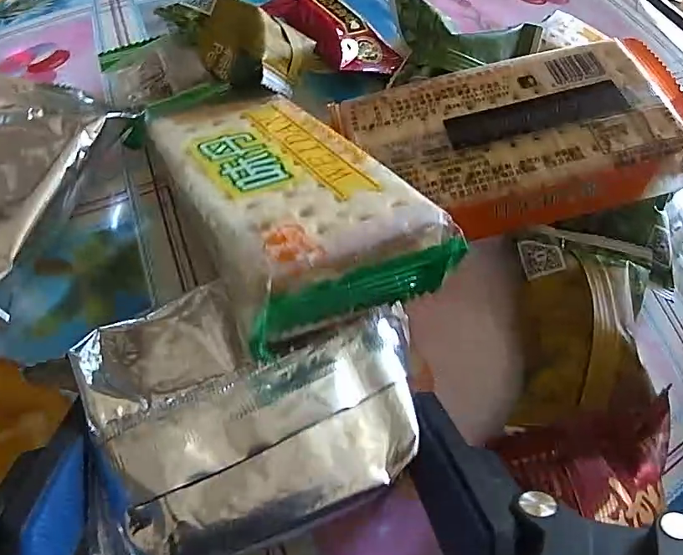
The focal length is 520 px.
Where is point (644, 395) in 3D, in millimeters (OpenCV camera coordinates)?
(79, 30, 114)

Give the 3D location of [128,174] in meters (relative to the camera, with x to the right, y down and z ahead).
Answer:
(-0.072, -0.035, 0.161)

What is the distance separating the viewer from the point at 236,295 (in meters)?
0.101

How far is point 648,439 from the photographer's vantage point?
106mm

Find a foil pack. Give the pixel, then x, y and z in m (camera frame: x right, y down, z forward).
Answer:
(253, 438), at (-0.015, 0.029, 0.090)

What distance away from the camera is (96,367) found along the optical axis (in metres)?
0.094

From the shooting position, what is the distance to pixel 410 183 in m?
0.142

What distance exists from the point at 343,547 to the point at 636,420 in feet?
0.256

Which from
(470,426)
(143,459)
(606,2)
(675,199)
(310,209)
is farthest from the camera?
(606,2)

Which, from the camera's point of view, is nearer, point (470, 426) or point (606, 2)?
point (470, 426)

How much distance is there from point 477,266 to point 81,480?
124mm

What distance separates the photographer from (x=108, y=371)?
9.4 cm

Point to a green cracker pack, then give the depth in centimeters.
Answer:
(301, 203), 10.9 centimeters

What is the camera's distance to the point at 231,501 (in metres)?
0.085

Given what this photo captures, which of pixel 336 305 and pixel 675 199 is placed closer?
pixel 336 305

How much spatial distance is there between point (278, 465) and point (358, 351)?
2.7 centimetres

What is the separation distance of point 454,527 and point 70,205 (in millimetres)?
135

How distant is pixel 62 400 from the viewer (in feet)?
0.387

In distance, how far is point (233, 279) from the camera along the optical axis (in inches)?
4.03
